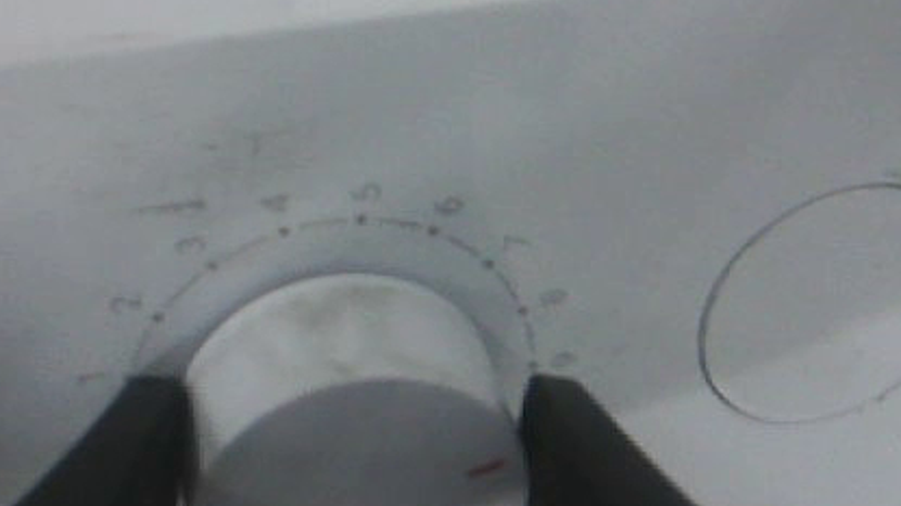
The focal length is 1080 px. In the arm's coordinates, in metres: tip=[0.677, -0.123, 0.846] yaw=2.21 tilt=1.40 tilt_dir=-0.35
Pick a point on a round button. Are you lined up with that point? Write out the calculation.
Round button: at (836, 302)
Where the gripper would land if lowered vertically: (349, 469)
Error right in the image ≈ -0.009 m (measured parallel to the ground, though from here the point appears right of the landing spot)
Error up in the image ≈ 0.002 m
Image right, in the arm's axes = (cos(yaw), sin(yaw)) = (cos(2.21), sin(2.21)) = (-0.597, 0.803)
Image up, in the arm's axes = (-sin(yaw), cos(yaw)) = (-0.803, -0.597)
Move = error right × image right + error up × image up = -0.009 × (-0.597, 0.803) + 0.002 × (-0.803, -0.597) = (0.004, -0.008) m
Target = tip + move = (0.677, -0.123) + (0.004, -0.008) = (0.681, -0.131) m
Length of the move = √(0.004² + (-0.008)²) = 0.009 m
Lined up (within 0.02 m)? 0.009 < 0.02, so yes
